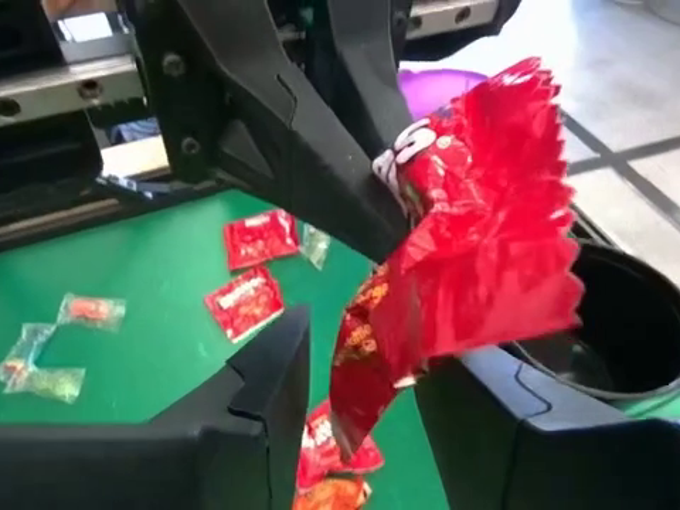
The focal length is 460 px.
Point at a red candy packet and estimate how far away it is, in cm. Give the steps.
Location: (261, 235)
Edges: (227, 248), (295, 228)
Span in the image = √((295 − 227)² + (248 − 228)²) = 71 px
True span ≈ 8.8 cm
Distance from the camera = focal length × true span / span in the image = 460 × 8.8 / 71 = 57.0 cm
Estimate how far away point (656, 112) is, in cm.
211.4
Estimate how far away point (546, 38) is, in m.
2.705
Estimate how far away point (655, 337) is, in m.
0.373
